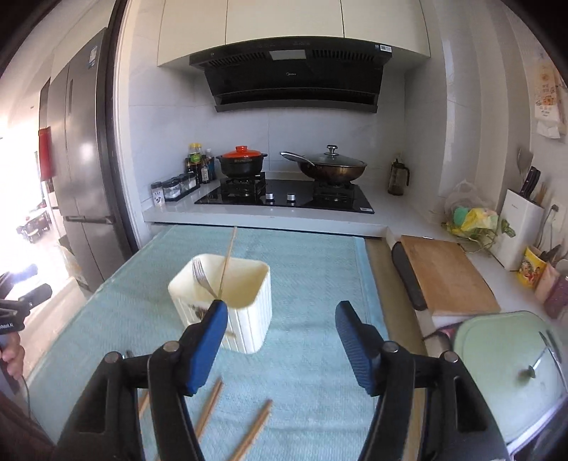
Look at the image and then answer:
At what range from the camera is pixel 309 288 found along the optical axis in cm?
51.8

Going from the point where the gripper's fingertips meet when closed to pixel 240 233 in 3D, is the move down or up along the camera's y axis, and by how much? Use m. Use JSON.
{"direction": "up", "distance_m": 0.076}

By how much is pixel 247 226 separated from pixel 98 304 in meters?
0.570

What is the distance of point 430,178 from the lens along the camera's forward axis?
0.711 meters

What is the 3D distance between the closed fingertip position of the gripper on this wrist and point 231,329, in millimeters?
232

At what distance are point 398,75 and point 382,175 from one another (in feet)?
2.082

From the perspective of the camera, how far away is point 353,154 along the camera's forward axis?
1.104 m

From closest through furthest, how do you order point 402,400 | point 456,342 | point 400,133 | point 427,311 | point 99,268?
point 402,400
point 456,342
point 427,311
point 400,133
point 99,268

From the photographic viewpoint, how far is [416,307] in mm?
383

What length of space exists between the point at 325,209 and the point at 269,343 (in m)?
0.563

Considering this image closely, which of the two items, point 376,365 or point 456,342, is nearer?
point 376,365

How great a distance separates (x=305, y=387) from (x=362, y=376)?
0.294m

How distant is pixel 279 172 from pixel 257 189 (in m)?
0.305

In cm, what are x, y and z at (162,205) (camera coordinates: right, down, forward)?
(-54.3, -18.2, 89.2)

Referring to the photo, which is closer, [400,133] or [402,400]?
[402,400]

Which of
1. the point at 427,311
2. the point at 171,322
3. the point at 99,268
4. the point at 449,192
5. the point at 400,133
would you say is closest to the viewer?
the point at 427,311

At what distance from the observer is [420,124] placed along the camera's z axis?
749 millimetres

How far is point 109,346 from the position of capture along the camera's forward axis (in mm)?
328

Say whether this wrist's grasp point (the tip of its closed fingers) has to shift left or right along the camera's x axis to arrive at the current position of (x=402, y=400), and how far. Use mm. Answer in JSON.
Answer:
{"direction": "right", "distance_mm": 36}

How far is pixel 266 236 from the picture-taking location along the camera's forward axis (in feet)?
2.413

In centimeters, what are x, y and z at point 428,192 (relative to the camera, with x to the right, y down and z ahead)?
(61.6, -22.2, 73.9)

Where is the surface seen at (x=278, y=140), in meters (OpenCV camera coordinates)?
(-0.013, -0.595, 1.145)

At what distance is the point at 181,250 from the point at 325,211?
526 millimetres

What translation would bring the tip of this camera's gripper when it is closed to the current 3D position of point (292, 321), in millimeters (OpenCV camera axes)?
(24, 121, 299)

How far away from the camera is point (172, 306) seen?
456 mm

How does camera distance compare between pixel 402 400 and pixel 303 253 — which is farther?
pixel 303 253

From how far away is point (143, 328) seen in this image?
15.24 inches
